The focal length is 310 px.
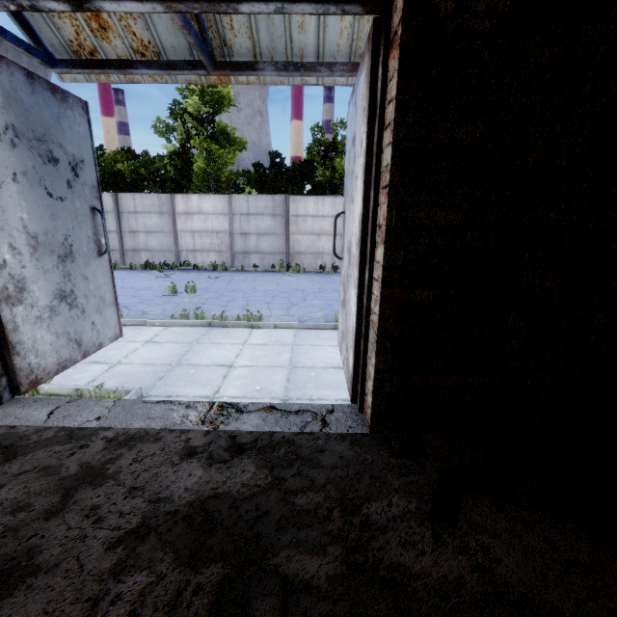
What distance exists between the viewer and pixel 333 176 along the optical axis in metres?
22.0

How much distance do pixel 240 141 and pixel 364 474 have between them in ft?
63.6

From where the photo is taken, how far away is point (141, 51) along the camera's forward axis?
277 cm

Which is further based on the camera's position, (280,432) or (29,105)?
(29,105)

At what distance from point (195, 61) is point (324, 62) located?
1.16m

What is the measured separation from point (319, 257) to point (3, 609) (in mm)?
15594

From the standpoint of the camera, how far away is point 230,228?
15.8m

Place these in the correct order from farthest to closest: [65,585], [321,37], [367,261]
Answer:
1. [321,37]
2. [367,261]
3. [65,585]

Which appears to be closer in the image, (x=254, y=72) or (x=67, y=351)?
(x=67, y=351)

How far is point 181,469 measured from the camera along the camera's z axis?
1521 mm

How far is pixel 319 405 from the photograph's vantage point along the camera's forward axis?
2074mm

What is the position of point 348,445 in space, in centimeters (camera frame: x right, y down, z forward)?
(22, 76, 170)

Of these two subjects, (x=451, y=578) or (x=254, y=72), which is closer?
(x=451, y=578)

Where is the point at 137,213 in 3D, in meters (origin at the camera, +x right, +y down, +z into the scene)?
(-8.76, -4.86, 15.79)

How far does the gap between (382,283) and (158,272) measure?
600 inches

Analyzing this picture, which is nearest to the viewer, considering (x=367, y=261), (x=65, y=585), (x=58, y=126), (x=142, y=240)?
(x=65, y=585)

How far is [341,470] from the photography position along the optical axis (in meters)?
1.52

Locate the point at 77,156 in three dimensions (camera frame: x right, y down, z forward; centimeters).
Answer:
(-193, -127, 258)

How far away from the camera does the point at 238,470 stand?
1514mm

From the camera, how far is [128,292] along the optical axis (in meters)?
10.7

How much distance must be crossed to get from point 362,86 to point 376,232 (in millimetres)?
913

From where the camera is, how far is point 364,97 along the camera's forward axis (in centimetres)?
175

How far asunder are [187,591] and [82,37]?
13.1 ft
